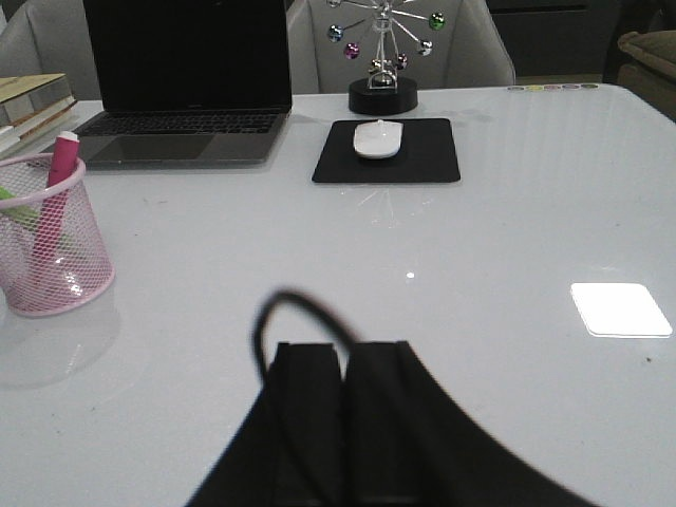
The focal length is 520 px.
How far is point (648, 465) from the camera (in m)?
0.27
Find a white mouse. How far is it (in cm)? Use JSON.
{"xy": [376, 137], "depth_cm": 62.9}
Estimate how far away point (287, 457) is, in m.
0.07
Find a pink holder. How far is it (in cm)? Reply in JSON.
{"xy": [55, 263], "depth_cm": 39.0}
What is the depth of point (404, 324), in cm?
37.0
